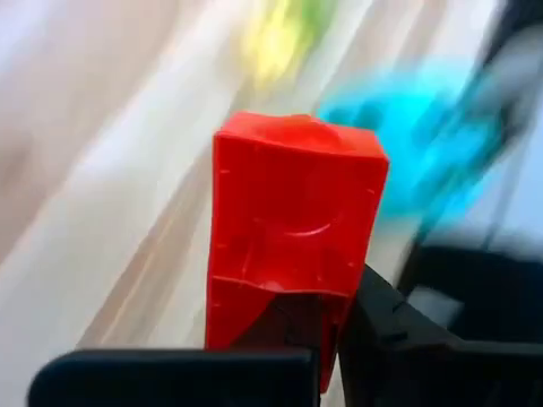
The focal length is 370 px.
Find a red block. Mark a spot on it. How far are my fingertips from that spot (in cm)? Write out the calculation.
Where the fingertips would meet: pixel (321, 271), depth ≈ 11.0 cm
Red block: pixel (293, 244), depth ≈ 7.8 cm
Forward = object depth − fingertip depth = 7.8 − 11.0 = -3.2 cm
Right of the fingertips ≈ -0.9 cm
Down from the fingertips ≈ -1.1 cm
Total distance = √(forward² + right² + down²) = √((-3.2)² + (-0.9)² + (-1.1)²) = 3.5 cm
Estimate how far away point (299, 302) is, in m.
0.07
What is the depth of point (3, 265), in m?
0.15
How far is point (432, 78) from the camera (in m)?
0.33
